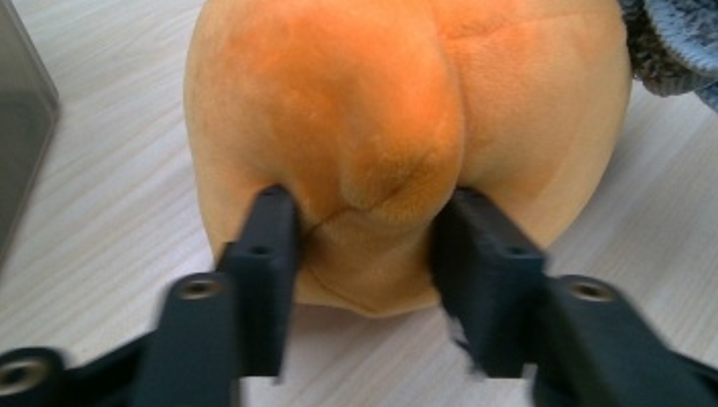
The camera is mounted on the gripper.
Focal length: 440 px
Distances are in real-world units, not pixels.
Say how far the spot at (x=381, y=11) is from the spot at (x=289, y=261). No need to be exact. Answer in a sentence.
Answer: Measured in 3D, the distance from the spot at (x=381, y=11) to the spot at (x=289, y=261) is 49 mm.
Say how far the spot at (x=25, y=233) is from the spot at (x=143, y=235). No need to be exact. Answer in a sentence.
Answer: Measured in 3D, the distance from the spot at (x=25, y=233) to the spot at (x=143, y=235) is 49 mm.
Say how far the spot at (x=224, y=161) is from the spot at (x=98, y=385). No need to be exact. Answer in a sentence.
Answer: Measured in 3D, the distance from the spot at (x=224, y=161) to the spot at (x=98, y=385) is 54 mm.
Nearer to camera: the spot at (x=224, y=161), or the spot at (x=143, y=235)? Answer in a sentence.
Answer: Of the spot at (x=224, y=161) and the spot at (x=143, y=235), the lower depth value goes to the spot at (x=224, y=161).
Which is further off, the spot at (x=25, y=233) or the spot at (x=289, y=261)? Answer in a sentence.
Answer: Of the spot at (x=25, y=233) and the spot at (x=289, y=261), the one sitting further away is the spot at (x=25, y=233).
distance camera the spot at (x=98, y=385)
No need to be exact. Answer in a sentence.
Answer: The distance between the lens and the spot at (x=98, y=385) is 62 mm.
